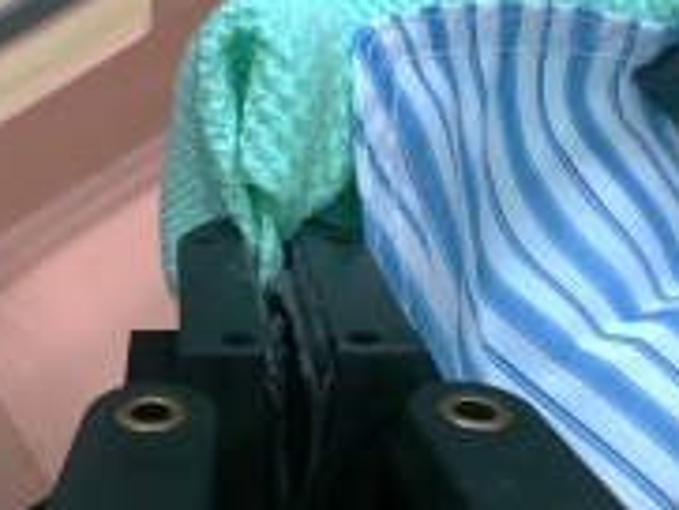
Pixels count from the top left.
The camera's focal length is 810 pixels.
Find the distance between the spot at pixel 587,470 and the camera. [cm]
7.0 cm
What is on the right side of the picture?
It is a white cloth with blue stripes.
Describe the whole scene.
A black gripper reaches in from the bottom of the view and pinches a textured mint-green cloth. A white cloth with blue stripes lies beside it on the right, and a pinkish surface is visible on the left.
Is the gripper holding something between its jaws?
Yes, part of a knitted or woven fabric is pinched between the jaws.
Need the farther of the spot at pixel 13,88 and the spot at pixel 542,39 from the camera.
the spot at pixel 13,88
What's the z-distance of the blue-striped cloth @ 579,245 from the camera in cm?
12.9 cm
